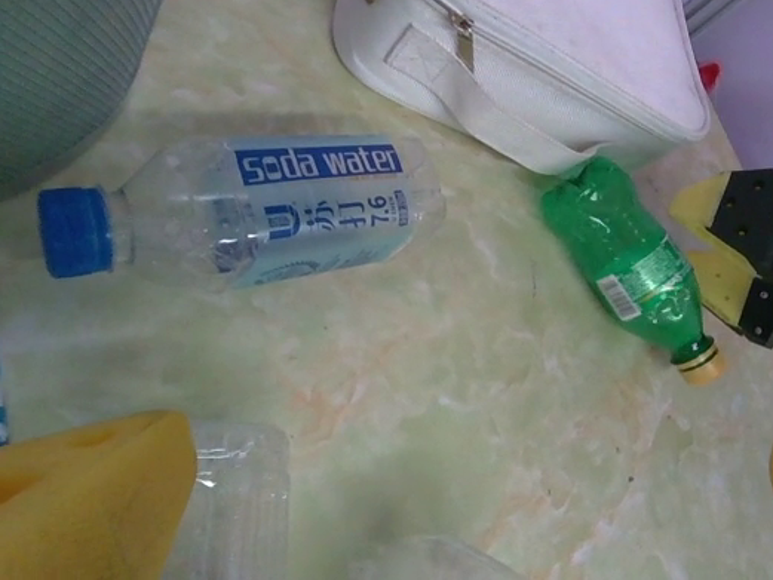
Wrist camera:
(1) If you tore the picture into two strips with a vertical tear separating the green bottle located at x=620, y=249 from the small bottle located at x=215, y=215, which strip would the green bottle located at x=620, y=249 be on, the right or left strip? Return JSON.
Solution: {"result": "right"}
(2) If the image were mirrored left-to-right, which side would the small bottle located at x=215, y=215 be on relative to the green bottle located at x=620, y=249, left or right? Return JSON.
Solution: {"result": "right"}
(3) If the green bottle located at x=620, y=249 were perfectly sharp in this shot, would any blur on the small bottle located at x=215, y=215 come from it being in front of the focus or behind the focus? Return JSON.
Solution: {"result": "in front of the focus"}
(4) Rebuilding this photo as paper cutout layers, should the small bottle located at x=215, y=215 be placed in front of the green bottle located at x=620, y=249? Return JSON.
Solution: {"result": "yes"}
